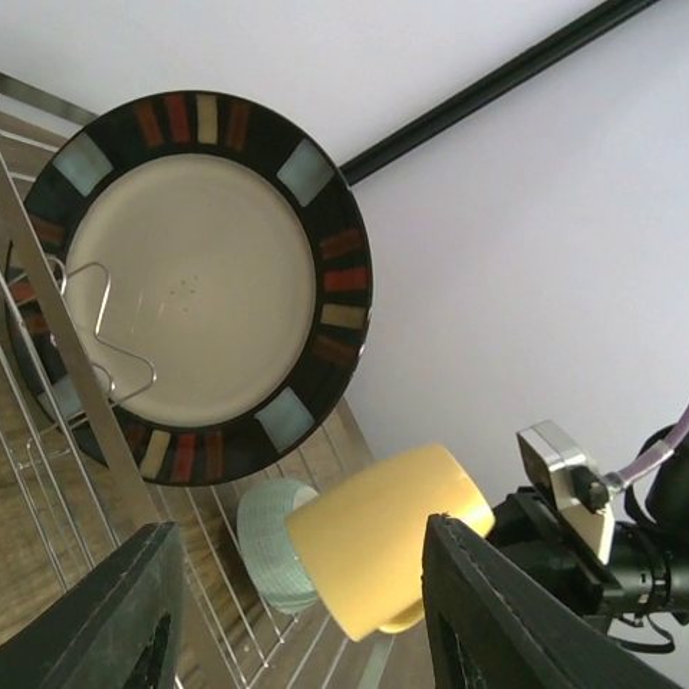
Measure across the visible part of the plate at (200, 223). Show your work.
Actual span ≈ 21.3 cm
Opposite edges: (141, 100), (296, 445)
Span in the image = √((296 - 141)² + (445 - 100)²) = 378 px
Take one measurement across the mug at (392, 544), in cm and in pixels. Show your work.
Actual span ≈ 10.4 cm
Opposite edges: (318, 589), (480, 491)
Span in the image = √((480 - 318)² + (589 - 491)²) = 189 px
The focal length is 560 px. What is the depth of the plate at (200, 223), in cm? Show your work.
Depth = focal length · actual span / span in the image = 560 · 21.3 / 378 = 31.6 cm
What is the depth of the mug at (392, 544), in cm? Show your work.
Depth = focal length · actual span / span in the image = 560 · 10.4 / 189 = 30.8 cm
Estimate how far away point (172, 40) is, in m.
0.476
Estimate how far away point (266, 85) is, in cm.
59.5
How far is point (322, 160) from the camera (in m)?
0.297
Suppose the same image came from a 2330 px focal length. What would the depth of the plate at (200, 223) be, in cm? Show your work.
Depth = focal length · actual span / span in the image = 2330 · 21.3 / 378 = 131.3 cm
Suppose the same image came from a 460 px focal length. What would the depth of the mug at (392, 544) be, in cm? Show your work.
Depth = focal length · actual span / span in the image = 460 · 10.4 / 189 = 25.3 cm
